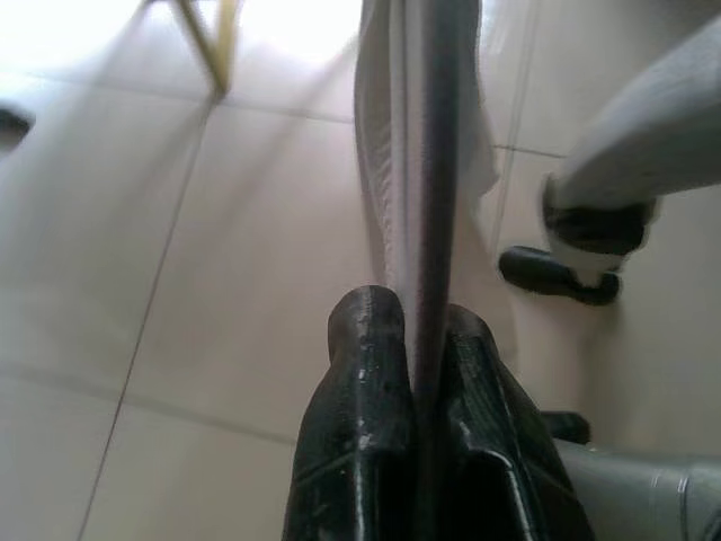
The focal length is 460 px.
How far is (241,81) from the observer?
86.5cm

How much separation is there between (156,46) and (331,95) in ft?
1.19

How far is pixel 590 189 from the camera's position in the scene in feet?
1.25

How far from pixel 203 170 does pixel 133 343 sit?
335 millimetres

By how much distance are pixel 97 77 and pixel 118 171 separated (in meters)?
0.20

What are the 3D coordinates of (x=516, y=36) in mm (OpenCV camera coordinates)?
(289, -453, 869)

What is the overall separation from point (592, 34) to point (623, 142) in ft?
2.28

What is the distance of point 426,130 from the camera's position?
65mm

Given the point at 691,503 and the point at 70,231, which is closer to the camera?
the point at 691,503

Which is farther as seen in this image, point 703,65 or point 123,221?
point 123,221

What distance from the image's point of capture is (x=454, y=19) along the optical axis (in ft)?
0.21

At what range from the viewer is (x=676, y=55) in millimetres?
278

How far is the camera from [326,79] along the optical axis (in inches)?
34.22

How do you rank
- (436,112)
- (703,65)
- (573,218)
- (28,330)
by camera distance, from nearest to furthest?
1. (436,112)
2. (703,65)
3. (573,218)
4. (28,330)

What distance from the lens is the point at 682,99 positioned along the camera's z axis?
0.882ft

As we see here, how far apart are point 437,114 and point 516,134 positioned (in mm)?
829

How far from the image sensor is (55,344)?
81.3 centimetres

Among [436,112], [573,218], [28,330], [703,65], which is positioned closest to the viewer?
[436,112]

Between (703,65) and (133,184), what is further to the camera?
(133,184)

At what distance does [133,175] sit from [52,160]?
17.0 centimetres

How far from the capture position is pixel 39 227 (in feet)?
2.79

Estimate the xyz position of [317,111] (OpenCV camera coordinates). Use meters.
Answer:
(-0.095, -0.305, 0.861)

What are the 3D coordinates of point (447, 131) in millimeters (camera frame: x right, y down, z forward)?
(11, -20, 64)
